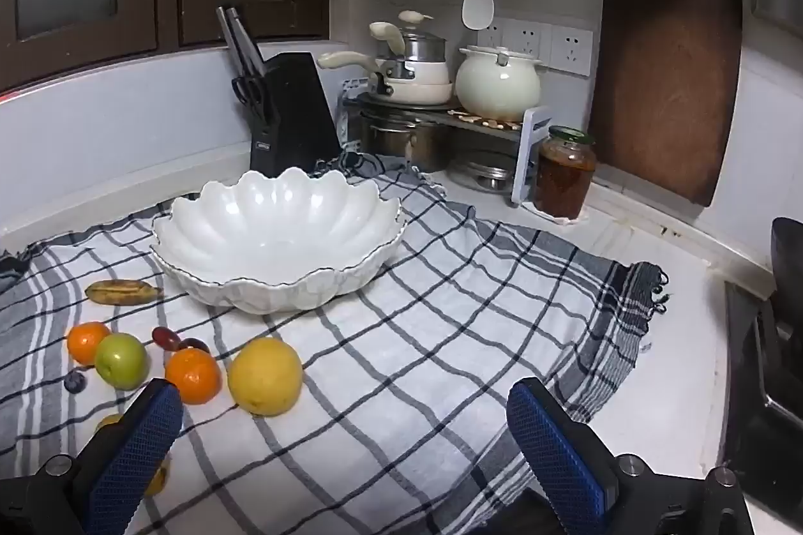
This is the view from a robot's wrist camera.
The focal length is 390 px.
Query: If something were placed exactly halfway between the lemon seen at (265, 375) and the brown banana, would it appear to the left of the lemon?
Result: yes
Query: A tight bounding box around the brown banana must grow to also include the lemon. Which side edge has to be pushed outward, the right or left one?
Result: right
